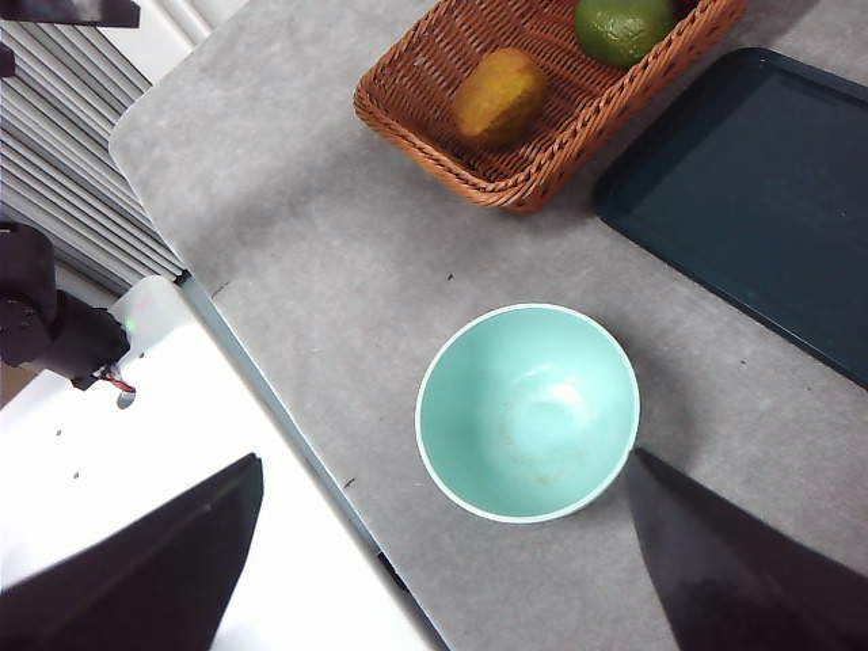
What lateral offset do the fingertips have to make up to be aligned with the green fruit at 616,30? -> Right: 0.114 meters
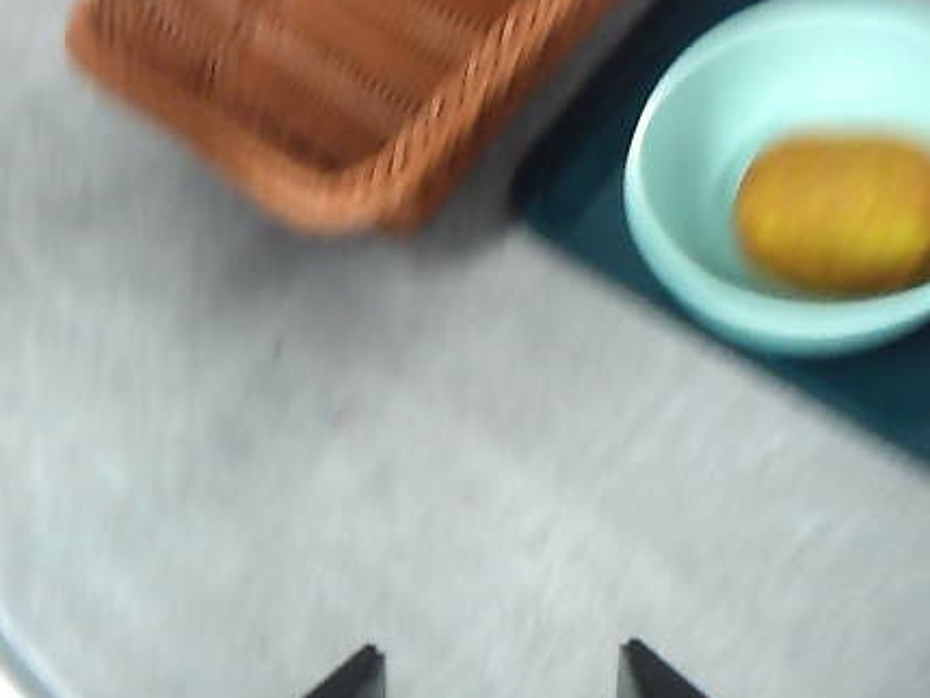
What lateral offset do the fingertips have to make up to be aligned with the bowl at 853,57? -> Right: 0.118 meters
